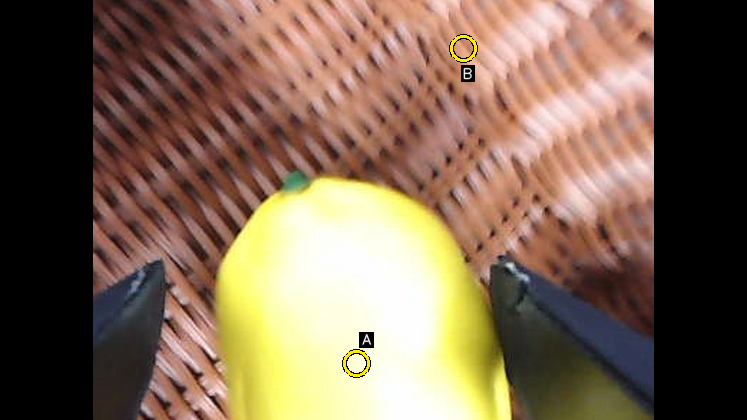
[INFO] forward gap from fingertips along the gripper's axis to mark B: 55 mm.
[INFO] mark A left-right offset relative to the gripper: 4 mm to the right.
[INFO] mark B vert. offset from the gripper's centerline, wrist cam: 37 mm up.
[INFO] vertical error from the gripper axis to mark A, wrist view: 2 mm down.
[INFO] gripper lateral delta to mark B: 35 mm to the right.
